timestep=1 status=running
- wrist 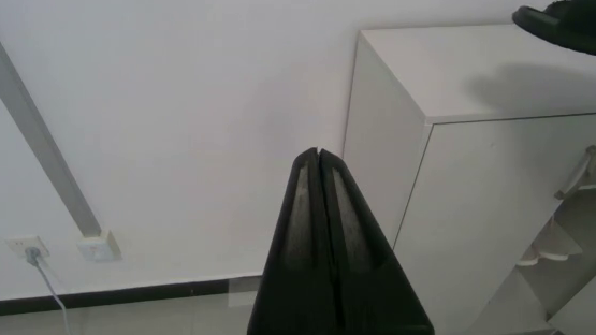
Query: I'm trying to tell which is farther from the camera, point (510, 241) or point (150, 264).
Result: point (150, 264)
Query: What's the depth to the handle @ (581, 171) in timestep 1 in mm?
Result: 474
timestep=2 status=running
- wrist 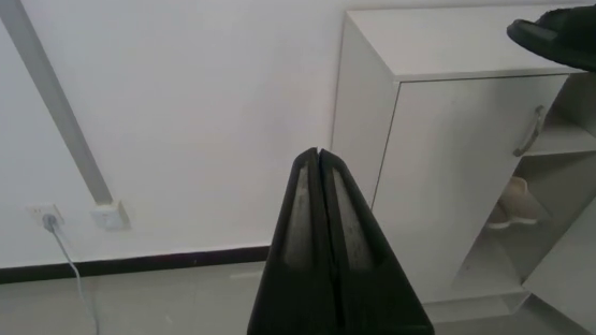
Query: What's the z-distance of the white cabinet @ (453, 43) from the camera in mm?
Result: 539
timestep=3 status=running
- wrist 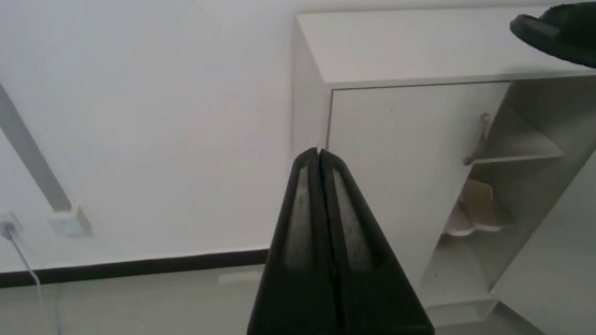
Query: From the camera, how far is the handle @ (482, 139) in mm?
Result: 528
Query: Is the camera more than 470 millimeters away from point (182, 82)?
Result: yes
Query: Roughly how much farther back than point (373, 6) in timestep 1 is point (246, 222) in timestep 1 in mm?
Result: 295
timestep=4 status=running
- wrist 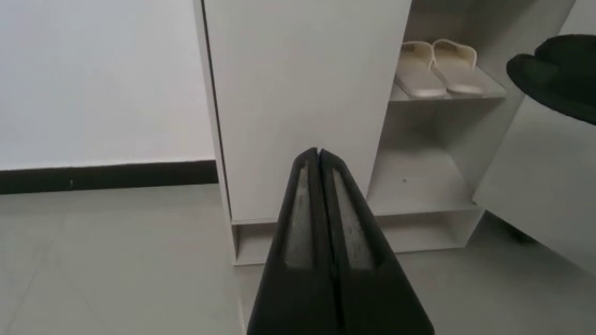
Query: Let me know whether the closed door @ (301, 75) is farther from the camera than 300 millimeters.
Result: yes
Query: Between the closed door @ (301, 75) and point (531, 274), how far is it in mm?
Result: 677
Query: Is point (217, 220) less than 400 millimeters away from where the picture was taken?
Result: no
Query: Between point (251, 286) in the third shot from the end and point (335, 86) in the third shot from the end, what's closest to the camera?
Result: point (335, 86) in the third shot from the end
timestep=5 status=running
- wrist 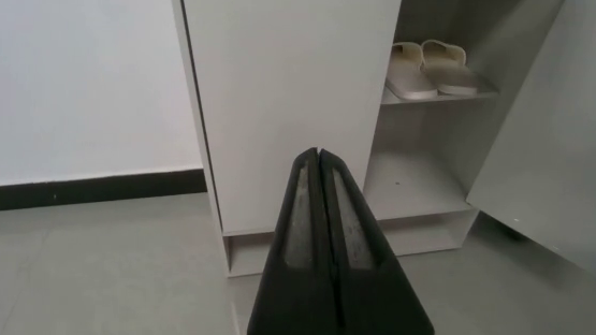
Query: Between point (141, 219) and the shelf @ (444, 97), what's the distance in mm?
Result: 692
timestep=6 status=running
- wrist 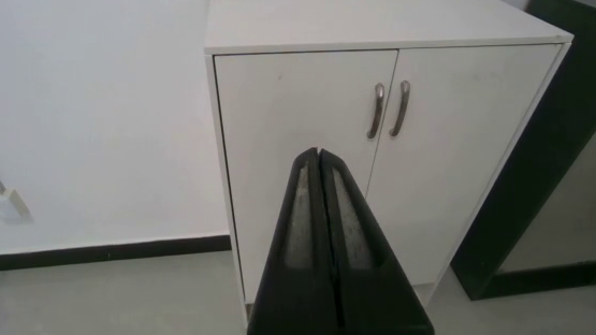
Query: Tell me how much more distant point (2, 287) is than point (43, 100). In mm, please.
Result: 259
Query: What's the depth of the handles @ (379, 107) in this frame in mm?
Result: 544
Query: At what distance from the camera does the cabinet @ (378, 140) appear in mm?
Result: 595
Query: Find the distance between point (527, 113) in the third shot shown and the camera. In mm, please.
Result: 777
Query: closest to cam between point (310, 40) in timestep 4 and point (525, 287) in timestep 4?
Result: point (310, 40) in timestep 4
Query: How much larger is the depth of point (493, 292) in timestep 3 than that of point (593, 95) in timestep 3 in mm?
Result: 277
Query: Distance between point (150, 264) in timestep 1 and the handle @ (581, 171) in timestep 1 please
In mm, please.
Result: 923
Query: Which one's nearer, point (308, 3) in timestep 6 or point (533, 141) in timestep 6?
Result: point (308, 3) in timestep 6
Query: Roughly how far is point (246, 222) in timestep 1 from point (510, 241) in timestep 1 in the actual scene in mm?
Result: 550
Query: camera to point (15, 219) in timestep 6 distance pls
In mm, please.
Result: 901
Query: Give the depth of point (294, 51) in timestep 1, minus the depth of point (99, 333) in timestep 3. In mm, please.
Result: -355
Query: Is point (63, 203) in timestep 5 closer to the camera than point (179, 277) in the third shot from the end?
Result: no
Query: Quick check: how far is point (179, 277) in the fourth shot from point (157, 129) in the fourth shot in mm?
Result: 336
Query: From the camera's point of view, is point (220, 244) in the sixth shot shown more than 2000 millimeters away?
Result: no
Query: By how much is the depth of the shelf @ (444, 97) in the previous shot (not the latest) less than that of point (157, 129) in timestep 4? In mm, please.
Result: 193
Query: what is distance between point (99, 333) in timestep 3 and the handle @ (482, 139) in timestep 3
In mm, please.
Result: 1052
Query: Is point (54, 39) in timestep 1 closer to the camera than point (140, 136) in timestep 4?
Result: yes
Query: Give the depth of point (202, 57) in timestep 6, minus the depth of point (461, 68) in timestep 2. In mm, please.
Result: 228
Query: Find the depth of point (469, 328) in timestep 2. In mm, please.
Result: 988
